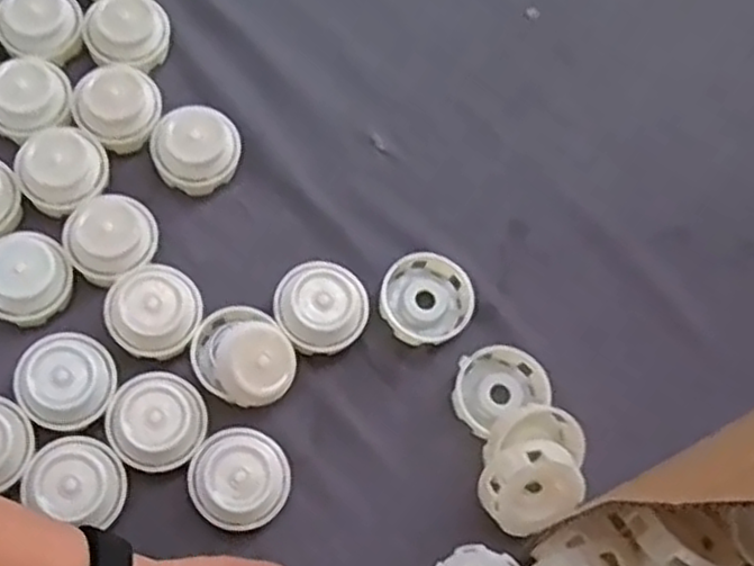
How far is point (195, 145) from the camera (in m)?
0.604
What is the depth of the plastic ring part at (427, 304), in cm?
60.0
